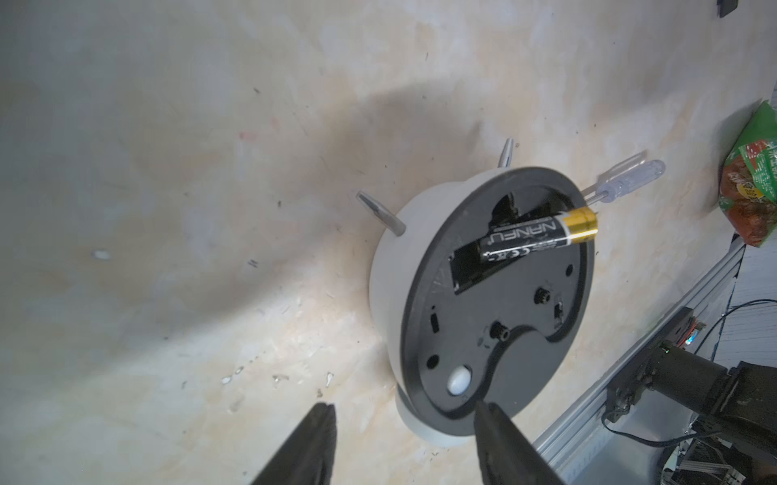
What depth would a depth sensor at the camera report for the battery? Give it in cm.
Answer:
10.0 centimetres
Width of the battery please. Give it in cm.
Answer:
1.1 centimetres
